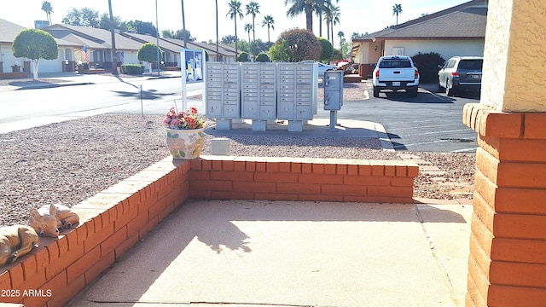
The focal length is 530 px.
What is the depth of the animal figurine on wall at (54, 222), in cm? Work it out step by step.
Edge pixels: (28, 220), (79, 220)
Real size ≈ 33.0 cm
Size in the image = 79 - 28 = 51 px
Depth = focal length * real size / size in the image = 530 * 33.0 / 51 = 342.9 cm
